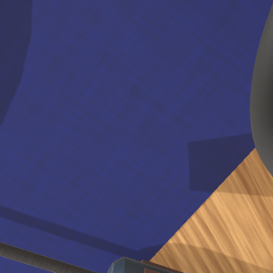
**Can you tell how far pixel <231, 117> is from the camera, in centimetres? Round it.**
13 cm

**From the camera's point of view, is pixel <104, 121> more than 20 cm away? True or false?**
false

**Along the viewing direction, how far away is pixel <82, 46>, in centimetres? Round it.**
12 cm

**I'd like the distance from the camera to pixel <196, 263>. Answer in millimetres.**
151 mm

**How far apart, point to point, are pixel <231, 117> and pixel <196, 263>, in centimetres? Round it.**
6 cm

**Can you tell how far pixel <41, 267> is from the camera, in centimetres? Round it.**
14 cm

